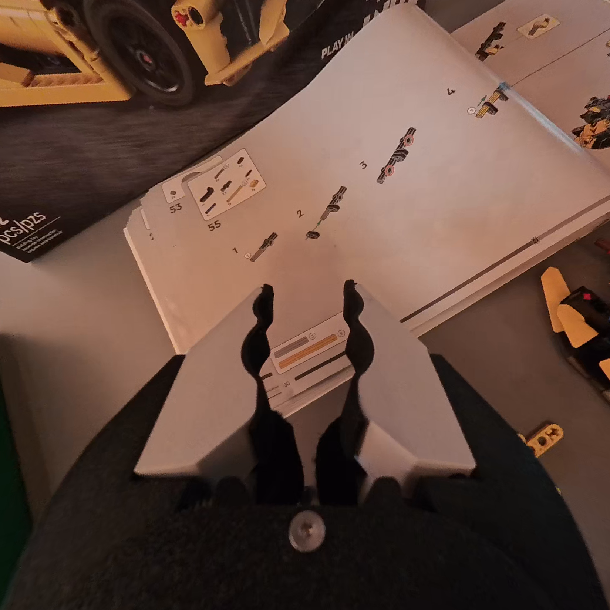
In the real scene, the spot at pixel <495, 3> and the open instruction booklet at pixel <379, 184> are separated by 210 mm, point to point.
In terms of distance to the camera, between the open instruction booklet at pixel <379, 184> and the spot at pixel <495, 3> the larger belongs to the spot at pixel <495, 3>.
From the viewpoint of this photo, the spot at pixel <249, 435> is 68 mm away.
